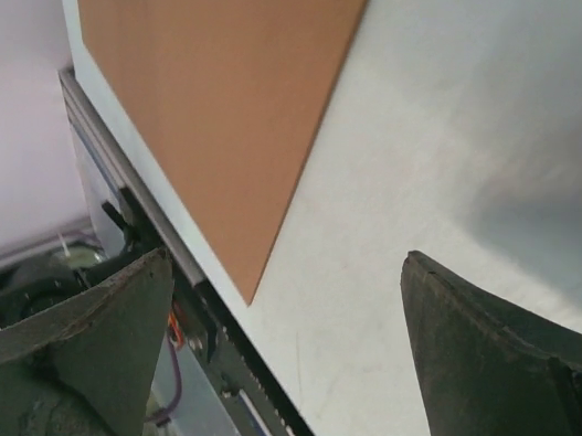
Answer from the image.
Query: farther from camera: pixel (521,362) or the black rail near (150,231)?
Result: The black rail near (150,231)
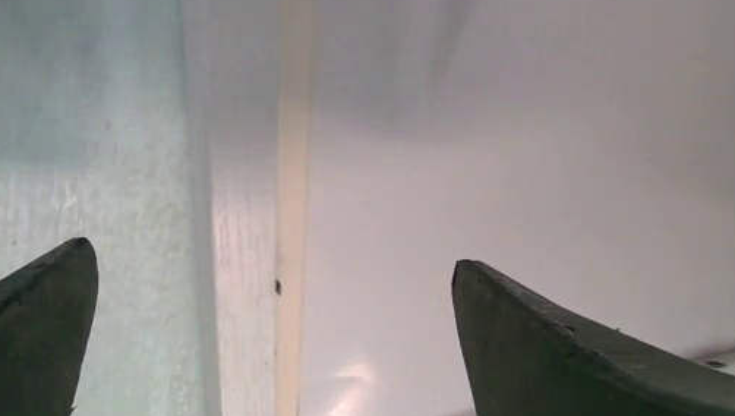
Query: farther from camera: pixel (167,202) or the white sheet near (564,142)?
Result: The white sheet near (564,142)
